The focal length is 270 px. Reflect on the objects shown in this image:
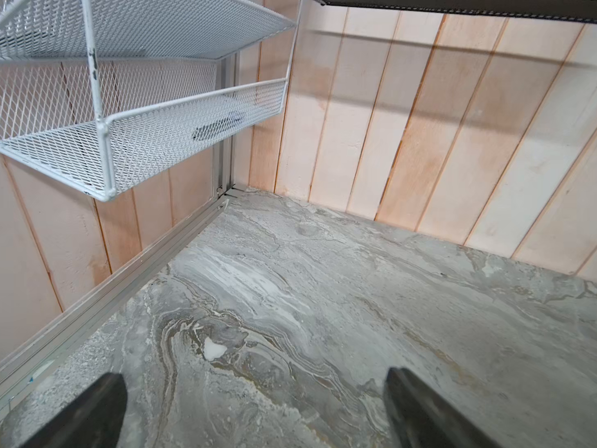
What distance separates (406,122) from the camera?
0.436 metres

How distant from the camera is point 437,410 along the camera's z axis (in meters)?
0.078

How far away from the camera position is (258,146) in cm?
50.7

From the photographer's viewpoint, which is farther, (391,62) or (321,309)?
(391,62)

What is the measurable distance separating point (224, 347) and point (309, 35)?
41.5 centimetres

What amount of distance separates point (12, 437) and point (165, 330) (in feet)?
0.366

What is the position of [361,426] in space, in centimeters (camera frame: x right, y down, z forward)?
(4.3, 13.7, 20.8)

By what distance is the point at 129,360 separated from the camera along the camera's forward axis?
0.204 meters

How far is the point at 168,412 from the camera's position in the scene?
0.183 metres

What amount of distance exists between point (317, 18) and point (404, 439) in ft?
1.517

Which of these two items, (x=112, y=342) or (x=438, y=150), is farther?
(x=438, y=150)

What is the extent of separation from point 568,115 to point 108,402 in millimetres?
526

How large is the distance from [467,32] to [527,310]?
317 mm

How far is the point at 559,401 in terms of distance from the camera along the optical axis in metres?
0.262

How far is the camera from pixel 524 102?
398 mm

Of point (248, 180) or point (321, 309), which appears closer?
point (321, 309)

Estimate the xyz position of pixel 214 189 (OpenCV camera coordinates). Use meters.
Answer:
(-0.162, -0.060, 0.503)

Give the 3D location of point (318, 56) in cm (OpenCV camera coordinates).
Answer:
(2.5, -23.6, 42.5)

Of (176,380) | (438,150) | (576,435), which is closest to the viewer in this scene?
(176,380)

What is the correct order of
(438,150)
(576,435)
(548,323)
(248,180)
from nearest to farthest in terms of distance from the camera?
(576,435)
(548,323)
(438,150)
(248,180)

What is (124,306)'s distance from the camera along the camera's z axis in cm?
24.3

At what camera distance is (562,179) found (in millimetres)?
422

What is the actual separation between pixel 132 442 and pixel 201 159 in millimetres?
376
